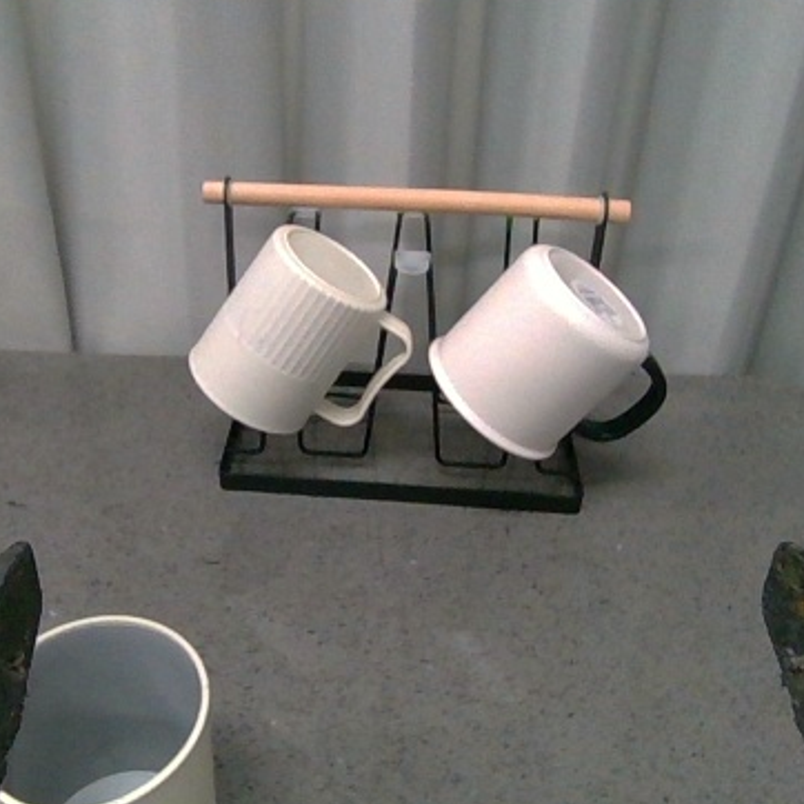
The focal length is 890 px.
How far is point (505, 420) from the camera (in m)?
0.481
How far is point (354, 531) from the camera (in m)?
0.524
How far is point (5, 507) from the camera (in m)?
0.543
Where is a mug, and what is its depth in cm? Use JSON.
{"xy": [303, 312], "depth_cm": 47.5}
